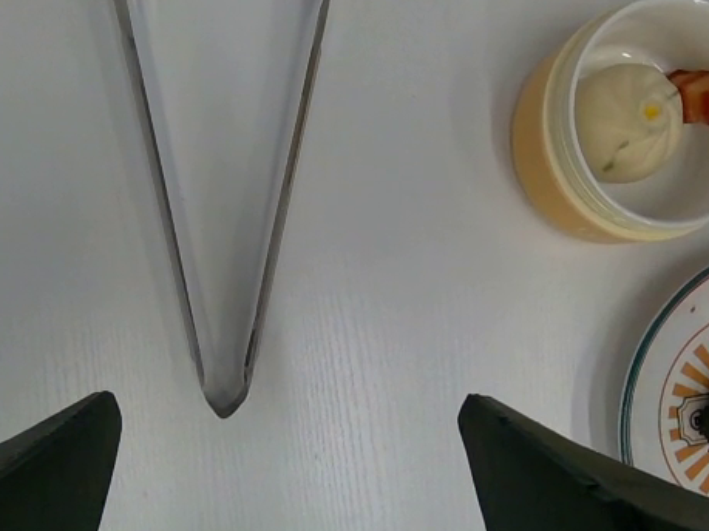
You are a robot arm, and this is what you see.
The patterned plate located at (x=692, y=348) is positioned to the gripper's right.
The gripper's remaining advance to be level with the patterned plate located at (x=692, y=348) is 13.7 cm.
